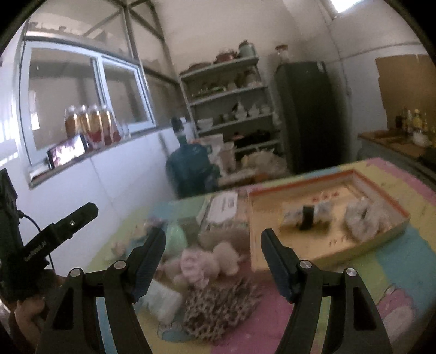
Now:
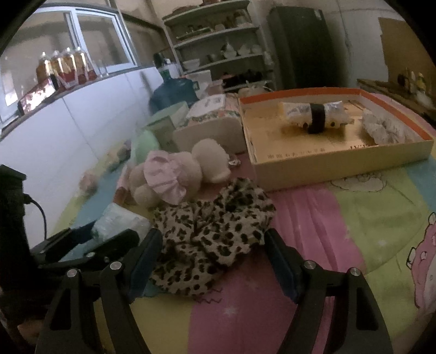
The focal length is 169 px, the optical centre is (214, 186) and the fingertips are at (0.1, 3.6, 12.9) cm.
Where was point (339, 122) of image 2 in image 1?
[325, 220]
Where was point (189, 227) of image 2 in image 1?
[212, 304]
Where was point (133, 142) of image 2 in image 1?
[167, 234]
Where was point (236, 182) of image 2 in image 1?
[242, 281]
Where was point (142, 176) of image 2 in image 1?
[179, 268]
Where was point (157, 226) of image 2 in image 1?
[189, 300]
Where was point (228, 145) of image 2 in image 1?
[238, 243]
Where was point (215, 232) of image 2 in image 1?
[228, 309]
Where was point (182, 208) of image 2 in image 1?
[207, 293]
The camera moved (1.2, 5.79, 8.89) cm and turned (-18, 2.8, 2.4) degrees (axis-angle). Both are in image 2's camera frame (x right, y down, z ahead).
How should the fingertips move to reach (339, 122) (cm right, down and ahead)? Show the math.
Match in image 1: (325, 220)
Lens distortion: too large to triangulate
Estimated depth ≈ 16.7 cm
Right of the camera ≈ 16.7 cm
Down from the camera ≈ -8.5 cm
Offset = (right, down, depth) − fingertips = (16.7, -8.5, 16.7) − (0.1, 3.6, 12.9) = (16.6, -12.1, 3.8) cm
Would the fingertips close on that exact spot? no
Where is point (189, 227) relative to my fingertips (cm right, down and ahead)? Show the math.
Match in image 1: (212, 304)
Lens distortion: too large to triangulate
Estimated depth ≈ 12.0 cm
Right of the camera = (x − centre x) × depth / focal length = (189 − 214) × 12.0 / 169 = -1.8 cm
Down from the camera = (y − centre y) × depth / focal length = (227 − 186) × 12.0 / 169 = 2.9 cm
Offset = (right, down, depth) − fingertips = (-1.8, 2.9, 12.0) − (0.1, 3.6, 12.9) = (-1.9, -0.7, -0.9) cm
Would the fingertips close on that exact spot? yes
